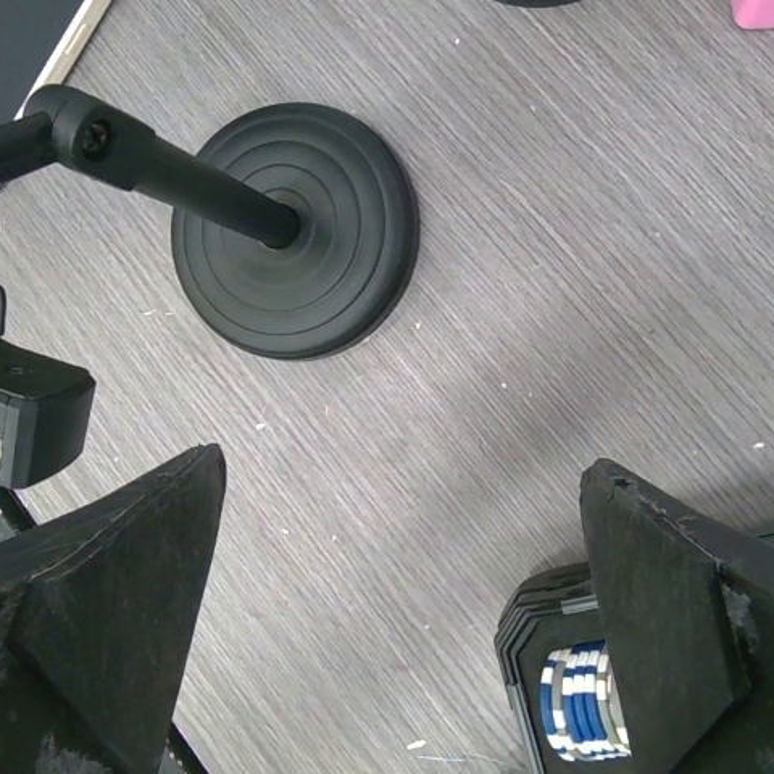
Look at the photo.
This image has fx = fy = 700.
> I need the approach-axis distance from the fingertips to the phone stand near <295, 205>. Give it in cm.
16.9
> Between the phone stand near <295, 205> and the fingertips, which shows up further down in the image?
the fingertips
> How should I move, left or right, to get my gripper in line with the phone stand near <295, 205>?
left
